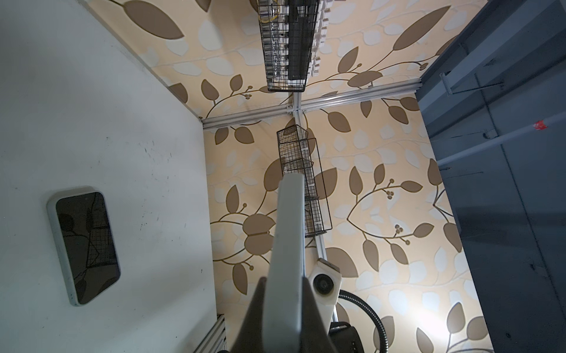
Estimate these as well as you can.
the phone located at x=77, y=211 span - 15.4 centimetres
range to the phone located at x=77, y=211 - 29.0 centimetres
